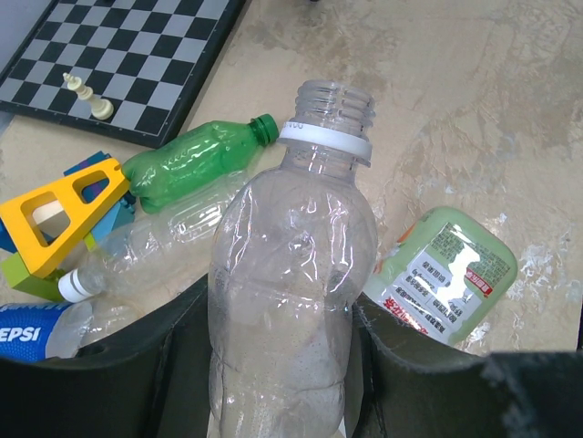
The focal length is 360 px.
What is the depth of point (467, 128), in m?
0.362
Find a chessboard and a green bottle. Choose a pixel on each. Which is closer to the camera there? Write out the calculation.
Chessboard: pixel (144, 54), depth ~ 45.3 cm
Green bottle: pixel (215, 150), depth ~ 34.9 cm
Depths: 34.9 < 45.3
Closer to the camera: green bottle
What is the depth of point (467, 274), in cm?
24.1
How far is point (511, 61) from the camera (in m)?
0.379
